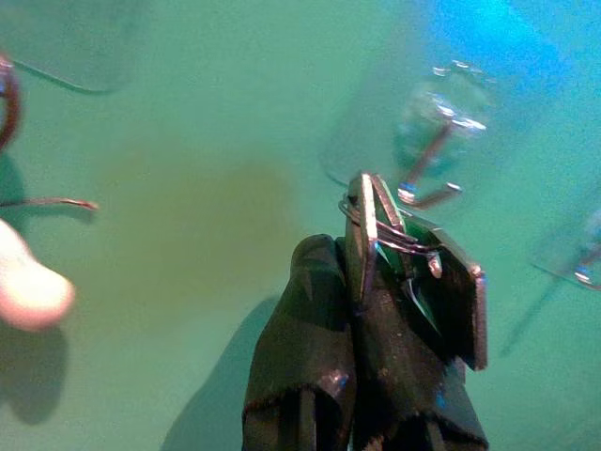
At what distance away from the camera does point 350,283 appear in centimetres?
7.4

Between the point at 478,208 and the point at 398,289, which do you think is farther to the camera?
the point at 478,208

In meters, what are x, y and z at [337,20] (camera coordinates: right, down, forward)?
(0.009, -0.058, 0.107)

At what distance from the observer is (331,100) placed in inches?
4.52

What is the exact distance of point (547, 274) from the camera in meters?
0.157

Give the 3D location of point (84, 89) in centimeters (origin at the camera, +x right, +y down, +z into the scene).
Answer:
(-5.9, -3.6, 10.1)

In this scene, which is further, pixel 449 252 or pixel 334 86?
pixel 334 86

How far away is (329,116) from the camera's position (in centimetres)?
11.6

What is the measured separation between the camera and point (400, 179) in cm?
12.8

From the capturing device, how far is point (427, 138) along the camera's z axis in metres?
0.123

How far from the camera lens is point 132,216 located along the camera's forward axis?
117 millimetres

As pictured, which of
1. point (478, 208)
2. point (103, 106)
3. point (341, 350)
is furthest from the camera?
point (478, 208)

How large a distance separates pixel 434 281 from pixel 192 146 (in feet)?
0.258

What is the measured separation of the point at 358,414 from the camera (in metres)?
0.062

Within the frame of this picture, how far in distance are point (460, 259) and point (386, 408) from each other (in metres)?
0.028

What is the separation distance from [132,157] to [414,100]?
0.087 meters

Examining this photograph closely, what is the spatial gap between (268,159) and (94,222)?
5.6 centimetres

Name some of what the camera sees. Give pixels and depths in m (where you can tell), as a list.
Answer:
- silver keys [404,255]: 0.079 m
- clear hook [434,160]
